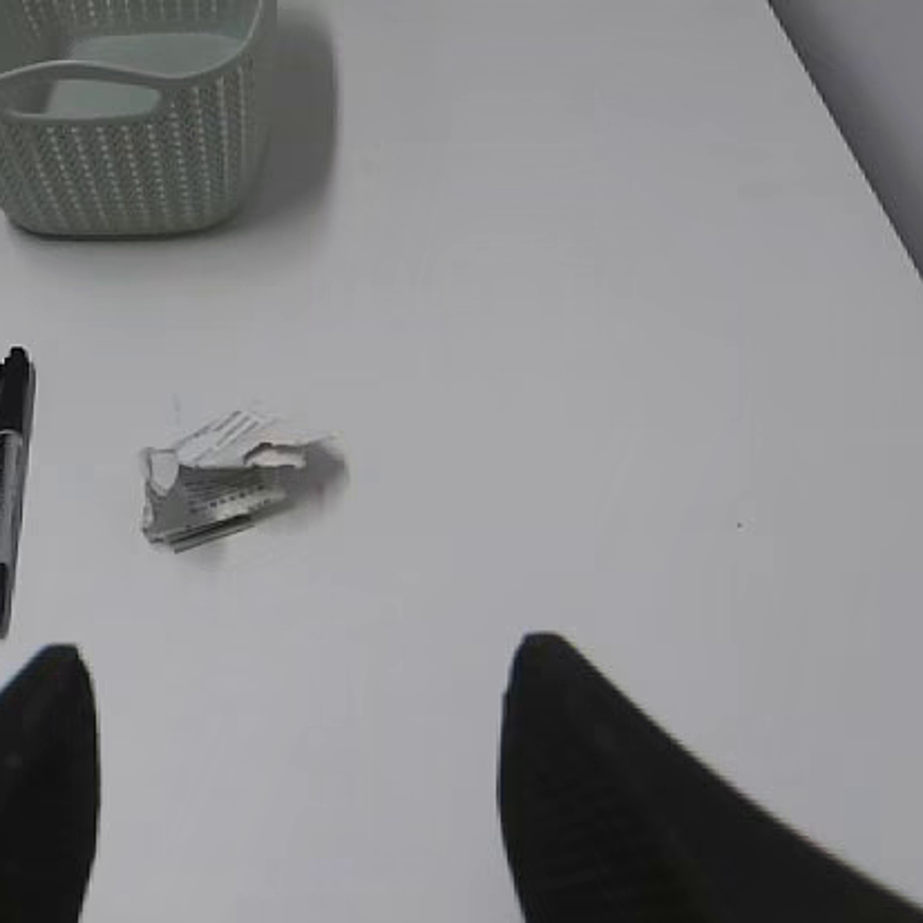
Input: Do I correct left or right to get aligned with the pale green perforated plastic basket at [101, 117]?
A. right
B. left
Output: B
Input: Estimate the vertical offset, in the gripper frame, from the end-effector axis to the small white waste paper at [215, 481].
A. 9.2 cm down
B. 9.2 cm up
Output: A
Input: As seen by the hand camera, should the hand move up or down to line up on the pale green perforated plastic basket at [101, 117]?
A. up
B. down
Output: A
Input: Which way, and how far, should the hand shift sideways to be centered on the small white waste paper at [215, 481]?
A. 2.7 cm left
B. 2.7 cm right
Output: A
